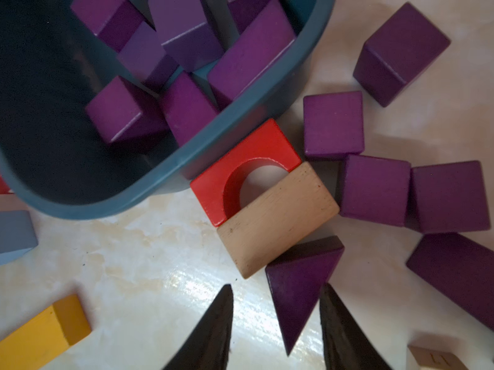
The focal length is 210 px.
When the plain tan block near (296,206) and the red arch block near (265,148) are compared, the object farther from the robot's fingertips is the red arch block.
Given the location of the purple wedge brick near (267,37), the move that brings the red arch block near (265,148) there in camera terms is 0.1 centimetres right, 6.1 centimetres up and 0.9 centimetres forward.
